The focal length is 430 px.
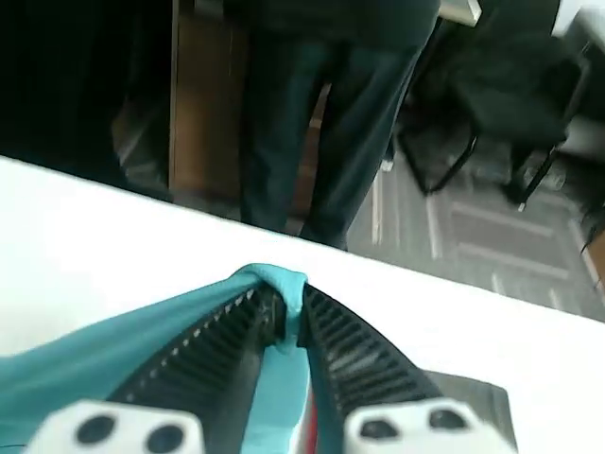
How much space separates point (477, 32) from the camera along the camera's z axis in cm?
160.8

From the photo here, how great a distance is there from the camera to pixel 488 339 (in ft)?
1.58

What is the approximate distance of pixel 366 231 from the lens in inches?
59.21

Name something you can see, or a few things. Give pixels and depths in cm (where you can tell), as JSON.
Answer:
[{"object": "shirt", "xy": [143, 341]}, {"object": "table", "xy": [95, 218], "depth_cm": 46.8}]

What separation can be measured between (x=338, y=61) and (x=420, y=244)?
2.762 feet

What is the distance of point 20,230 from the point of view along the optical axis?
0.44 metres

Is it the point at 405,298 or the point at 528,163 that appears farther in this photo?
the point at 528,163

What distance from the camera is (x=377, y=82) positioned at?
2.833ft

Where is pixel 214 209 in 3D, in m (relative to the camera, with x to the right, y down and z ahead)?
(-0.330, -0.060, 1.430)

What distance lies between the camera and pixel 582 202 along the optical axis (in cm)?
195.0

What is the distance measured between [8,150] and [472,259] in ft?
4.68

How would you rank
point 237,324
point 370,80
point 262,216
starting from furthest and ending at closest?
point 262,216
point 370,80
point 237,324

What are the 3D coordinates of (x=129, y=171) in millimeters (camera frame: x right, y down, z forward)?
(-621, -189, 1455)

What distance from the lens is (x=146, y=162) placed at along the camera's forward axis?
1.51 metres

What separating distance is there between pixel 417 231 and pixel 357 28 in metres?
0.92

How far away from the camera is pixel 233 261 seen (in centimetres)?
47.1

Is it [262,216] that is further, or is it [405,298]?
[262,216]

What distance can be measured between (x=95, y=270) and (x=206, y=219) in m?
0.13
